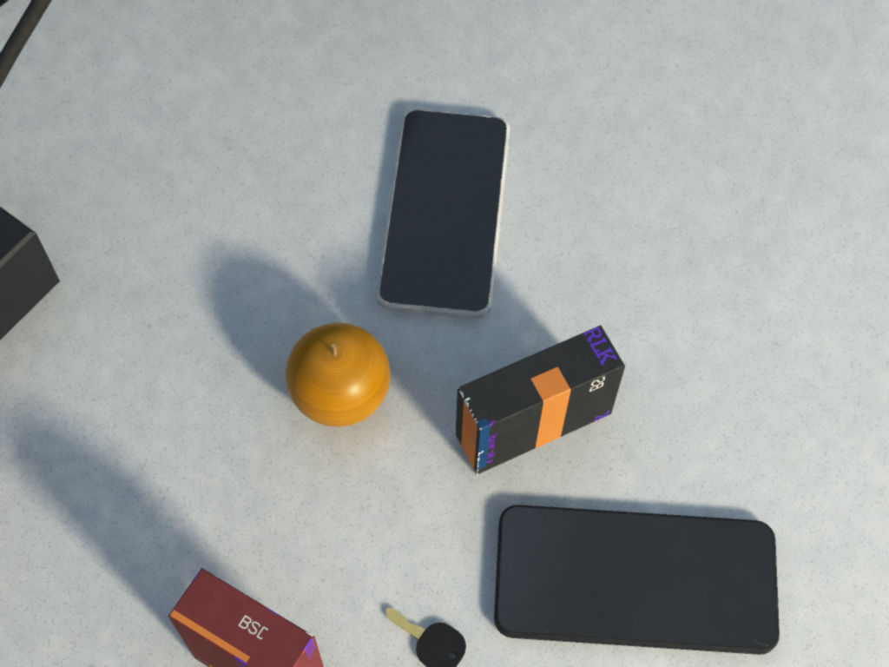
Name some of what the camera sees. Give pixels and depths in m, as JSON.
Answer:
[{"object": "phone", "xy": [444, 214], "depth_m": 0.875}, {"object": "box", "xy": [537, 399], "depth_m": 0.755}]

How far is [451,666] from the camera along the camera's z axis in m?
0.756

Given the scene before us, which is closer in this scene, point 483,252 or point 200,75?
point 483,252

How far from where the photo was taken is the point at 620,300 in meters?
0.859

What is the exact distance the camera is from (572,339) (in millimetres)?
771

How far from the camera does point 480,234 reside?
86.9cm

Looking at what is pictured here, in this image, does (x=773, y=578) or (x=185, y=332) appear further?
(x=185, y=332)

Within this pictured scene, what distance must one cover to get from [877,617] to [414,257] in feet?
1.112

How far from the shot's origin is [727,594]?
0.769 m

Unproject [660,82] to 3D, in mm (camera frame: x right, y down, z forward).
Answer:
(143, -166, 932)

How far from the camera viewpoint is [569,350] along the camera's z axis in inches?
30.23

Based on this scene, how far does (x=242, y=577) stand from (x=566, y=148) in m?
0.343

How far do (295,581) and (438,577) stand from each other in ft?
0.261

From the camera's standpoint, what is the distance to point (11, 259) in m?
0.802

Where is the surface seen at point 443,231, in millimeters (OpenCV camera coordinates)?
(-1, -63, 870)

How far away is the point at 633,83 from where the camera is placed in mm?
931

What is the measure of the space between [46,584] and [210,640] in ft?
0.486

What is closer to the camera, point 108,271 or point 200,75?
point 108,271
